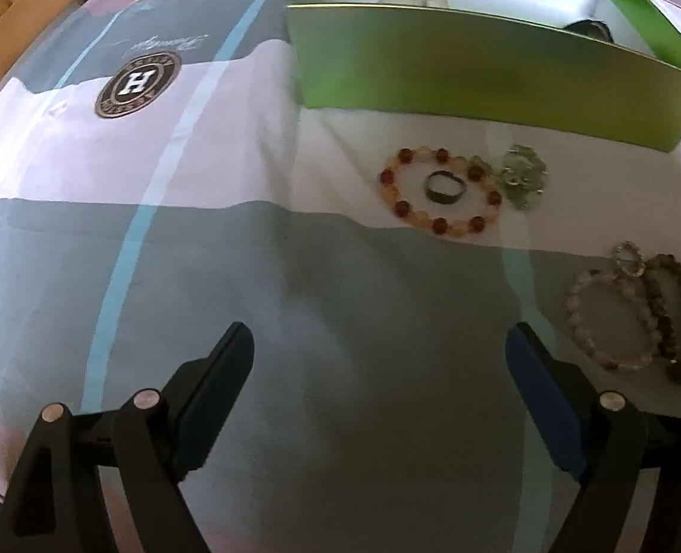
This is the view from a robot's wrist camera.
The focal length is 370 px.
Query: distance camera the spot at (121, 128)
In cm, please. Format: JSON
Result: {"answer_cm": 21.5}
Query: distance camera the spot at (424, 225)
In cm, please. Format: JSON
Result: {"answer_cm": 16.9}
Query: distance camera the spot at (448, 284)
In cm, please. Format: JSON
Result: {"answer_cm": 15.8}
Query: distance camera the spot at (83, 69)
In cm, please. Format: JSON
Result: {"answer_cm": 25.9}
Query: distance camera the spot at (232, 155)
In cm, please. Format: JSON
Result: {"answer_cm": 19.5}
